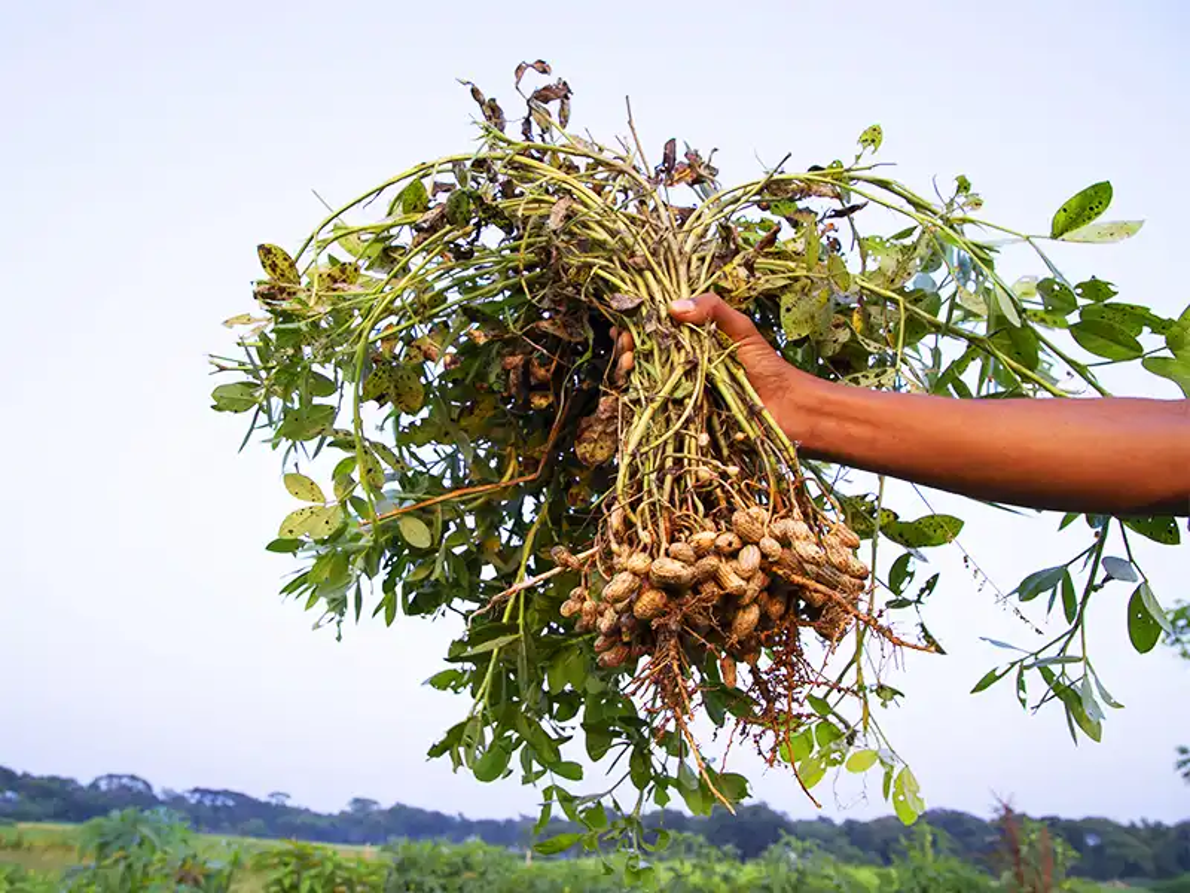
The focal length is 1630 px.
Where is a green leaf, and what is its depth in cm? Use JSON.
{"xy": [1105, 232], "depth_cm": 103.9}
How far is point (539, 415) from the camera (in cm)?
109.5
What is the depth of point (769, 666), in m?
0.93
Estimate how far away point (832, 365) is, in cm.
108.5
